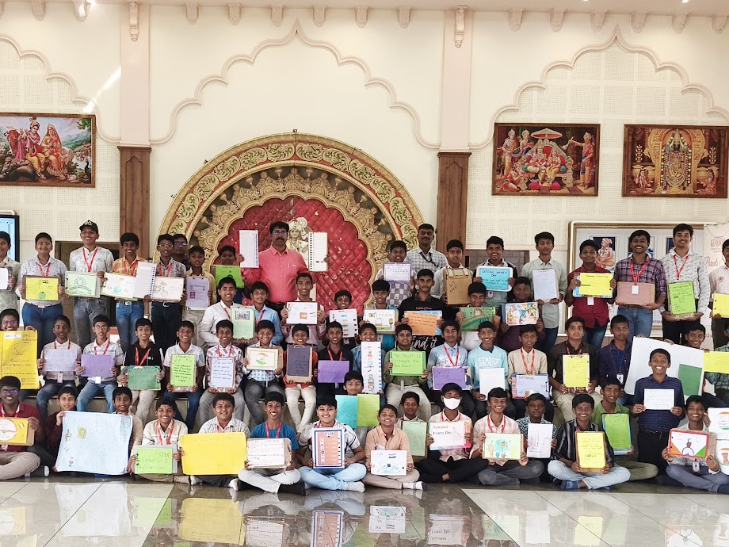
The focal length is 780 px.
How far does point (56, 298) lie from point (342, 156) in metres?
6.06

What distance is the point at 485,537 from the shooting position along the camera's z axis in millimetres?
5463

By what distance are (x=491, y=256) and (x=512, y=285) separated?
1.24 feet

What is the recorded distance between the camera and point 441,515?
5.96 meters

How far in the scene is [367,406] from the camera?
23.8 feet

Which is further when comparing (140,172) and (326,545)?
(140,172)

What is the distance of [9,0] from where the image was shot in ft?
38.8

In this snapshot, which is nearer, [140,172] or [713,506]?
[713,506]

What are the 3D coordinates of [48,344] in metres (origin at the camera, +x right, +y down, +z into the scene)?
(-3.10, 0.70, 7.36)

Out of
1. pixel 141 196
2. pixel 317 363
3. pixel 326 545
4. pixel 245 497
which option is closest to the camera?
pixel 326 545

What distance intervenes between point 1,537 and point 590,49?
11551mm

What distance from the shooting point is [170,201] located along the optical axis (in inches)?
485

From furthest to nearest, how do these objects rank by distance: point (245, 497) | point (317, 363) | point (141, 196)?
point (141, 196) → point (317, 363) → point (245, 497)

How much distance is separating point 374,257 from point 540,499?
659cm

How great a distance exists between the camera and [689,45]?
13.4 m

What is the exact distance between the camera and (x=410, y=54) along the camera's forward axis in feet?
42.0

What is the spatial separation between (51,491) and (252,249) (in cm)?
373

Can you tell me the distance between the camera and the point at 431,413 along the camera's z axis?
7.68 meters

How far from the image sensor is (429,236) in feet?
28.5

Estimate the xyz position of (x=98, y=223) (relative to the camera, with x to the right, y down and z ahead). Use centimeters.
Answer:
(-426, -80, 1212)

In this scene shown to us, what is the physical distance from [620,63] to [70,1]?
891 centimetres

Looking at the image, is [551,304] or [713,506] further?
[551,304]

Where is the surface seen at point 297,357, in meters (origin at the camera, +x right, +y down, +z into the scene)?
(-0.65, 0.80, 7.49)
